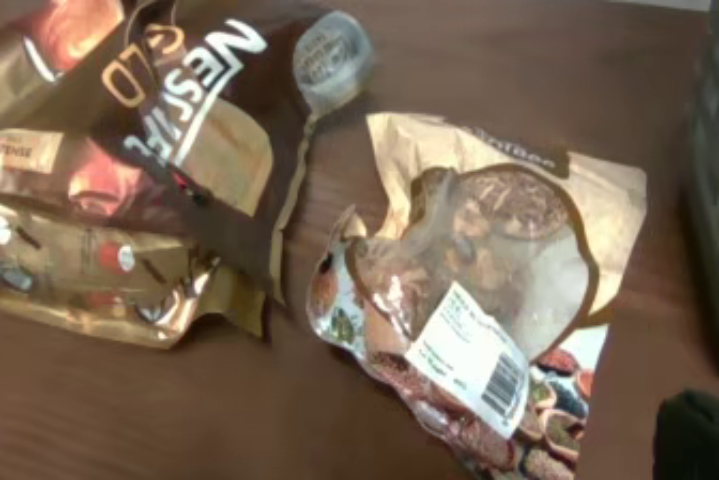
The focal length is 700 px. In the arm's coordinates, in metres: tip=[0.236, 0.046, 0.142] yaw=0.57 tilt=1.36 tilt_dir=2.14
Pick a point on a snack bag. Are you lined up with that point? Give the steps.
Snack bag: at (461, 298)
Going straight down, the gripper lands: below the picture
Error right in the picture ≈ 0.062 m
Error up in the picture ≈ 0.135 m
Picture right, in the arm's axes = (cos(yaw), sin(yaw)) = (cos(0.57), sin(0.57)) = (0.842, 0.540)
Picture up, in the arm's axes = (-sin(yaw), cos(yaw)) = (-0.540, 0.842)
Move = error right × picture right + error up × picture up = 0.062 × (0.842, 0.540) + 0.135 × (-0.540, 0.842) = (-0.021, 0.147) m
Target = tip + move = (0.236, 0.046) + (-0.021, 0.147) = (0.215, 0.193) m
Distance to move = √((-0.021)² + 0.147²) = 0.148 m
Lined up (within 0.02 m)? 0.148 ≥ 0.02, so no
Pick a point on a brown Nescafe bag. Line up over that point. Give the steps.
Brown Nescafe bag: at (65, 181)
Going straight down, the gripper lands: below the picture
Error right in the picture ≈ -0.095 m
Error up in the picture ≈ 0.158 m
Picture right, in the arm's axes = (cos(yaw), sin(yaw)) = (cos(0.57), sin(0.57)) = (0.842, 0.540)
Picture up, in the arm's axes = (-sin(yaw), cos(yaw)) = (-0.540, 0.842)
Move = error right × picture right + error up × picture up = -0.095 × (0.842, 0.540) + 0.158 × (-0.540, 0.842) = (-0.165, 0.082) m
Target = tip + move = (0.236, 0.046) + (-0.165, 0.082) = (0.071, 0.128) m
Distance to move = √((-0.165)² + 0.082²) = 0.184 m
Lined up already (within 0.02 m)? 0.184 ≥ 0.02, so no
